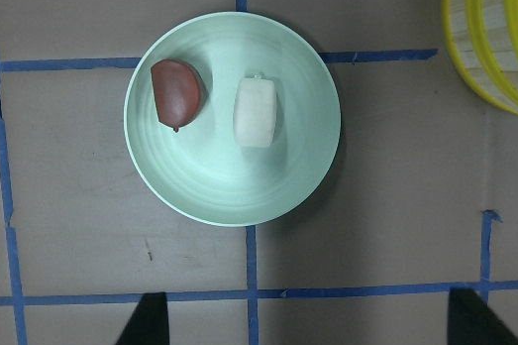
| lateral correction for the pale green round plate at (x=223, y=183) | left |
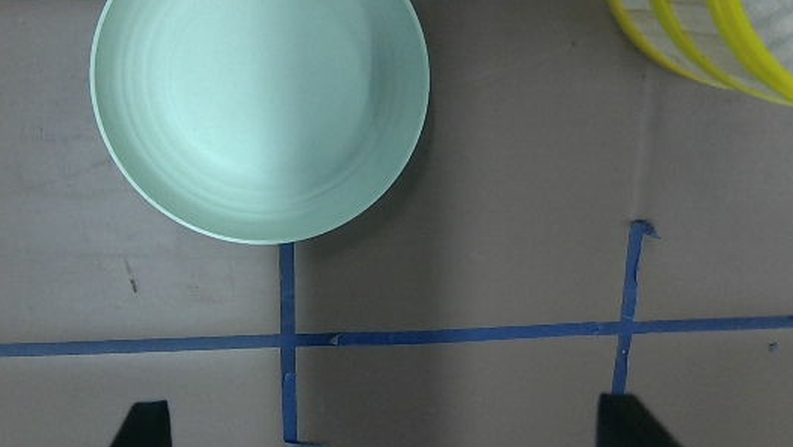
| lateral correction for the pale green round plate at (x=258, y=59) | left |
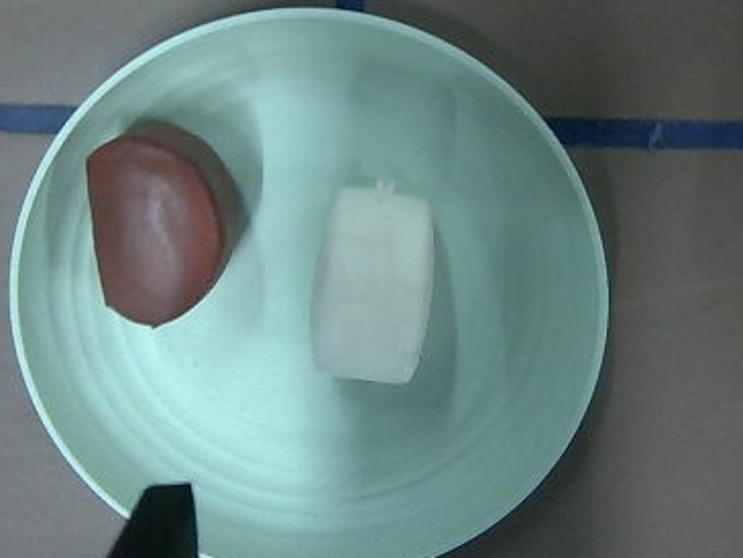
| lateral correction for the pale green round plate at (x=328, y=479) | left |
